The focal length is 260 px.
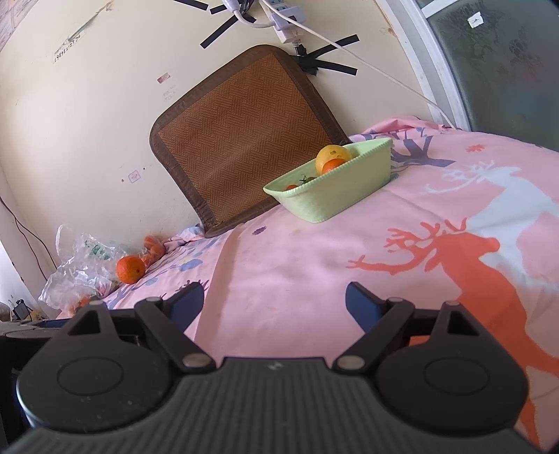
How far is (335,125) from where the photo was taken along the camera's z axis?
537mm

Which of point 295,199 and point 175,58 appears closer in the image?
point 295,199

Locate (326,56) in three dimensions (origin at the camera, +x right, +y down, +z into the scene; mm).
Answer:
(123, -385, 503)

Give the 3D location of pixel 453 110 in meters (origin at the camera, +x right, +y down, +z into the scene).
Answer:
(0.408, -0.256, 0.444)

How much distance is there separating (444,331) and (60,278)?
0.782 metres

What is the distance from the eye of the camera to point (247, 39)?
492mm

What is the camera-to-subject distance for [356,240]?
242mm

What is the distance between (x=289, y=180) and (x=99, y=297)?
53.3 centimetres

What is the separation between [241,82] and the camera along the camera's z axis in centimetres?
51.3

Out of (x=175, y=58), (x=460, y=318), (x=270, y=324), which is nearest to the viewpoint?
(x=460, y=318)

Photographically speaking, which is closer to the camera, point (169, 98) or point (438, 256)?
point (438, 256)

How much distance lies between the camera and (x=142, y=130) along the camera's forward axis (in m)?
0.569

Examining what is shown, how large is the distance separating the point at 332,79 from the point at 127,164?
55.3 centimetres

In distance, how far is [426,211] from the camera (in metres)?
0.219

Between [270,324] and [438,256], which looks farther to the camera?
[270,324]

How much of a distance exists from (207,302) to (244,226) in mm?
224

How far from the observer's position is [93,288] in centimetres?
52.5

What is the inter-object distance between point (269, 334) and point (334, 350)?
58mm

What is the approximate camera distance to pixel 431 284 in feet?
0.485

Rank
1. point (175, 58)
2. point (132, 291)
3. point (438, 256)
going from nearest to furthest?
1. point (438, 256)
2. point (132, 291)
3. point (175, 58)

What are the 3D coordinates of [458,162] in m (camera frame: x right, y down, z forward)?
(0.237, -0.079, 0.264)

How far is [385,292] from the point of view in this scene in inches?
6.49

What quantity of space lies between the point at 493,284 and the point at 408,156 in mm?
311
